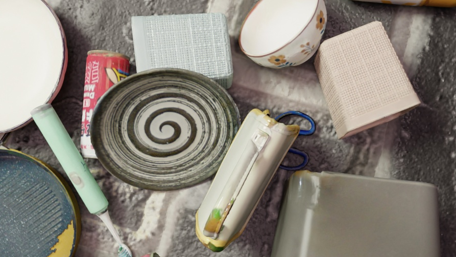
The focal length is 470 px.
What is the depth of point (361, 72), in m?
0.530
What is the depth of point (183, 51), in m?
0.533
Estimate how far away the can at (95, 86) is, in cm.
59.7
